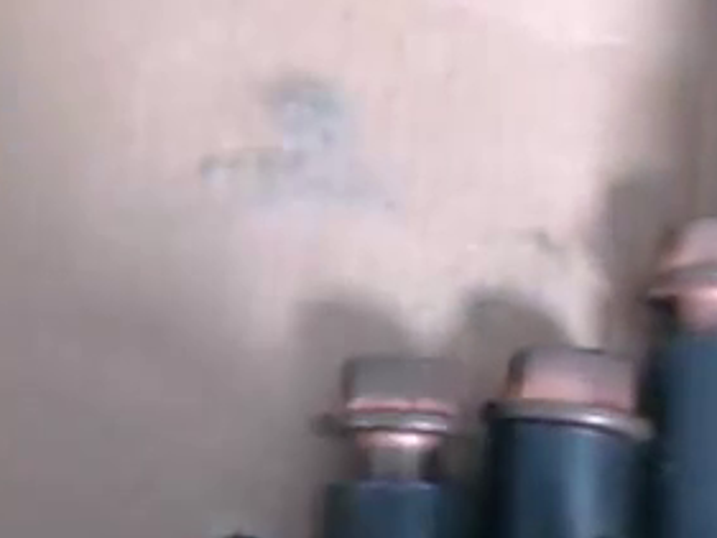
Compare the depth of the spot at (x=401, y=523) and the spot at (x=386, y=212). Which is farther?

spot at (x=386, y=212)

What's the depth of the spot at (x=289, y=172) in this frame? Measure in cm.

15.8

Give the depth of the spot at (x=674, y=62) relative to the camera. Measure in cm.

16.8

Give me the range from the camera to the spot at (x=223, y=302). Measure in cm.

15.3

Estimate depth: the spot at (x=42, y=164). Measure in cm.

15.5

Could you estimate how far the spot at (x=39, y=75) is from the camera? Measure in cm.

15.9

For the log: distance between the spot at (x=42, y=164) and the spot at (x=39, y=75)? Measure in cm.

1.3

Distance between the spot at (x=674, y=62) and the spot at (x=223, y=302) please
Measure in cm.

7.3

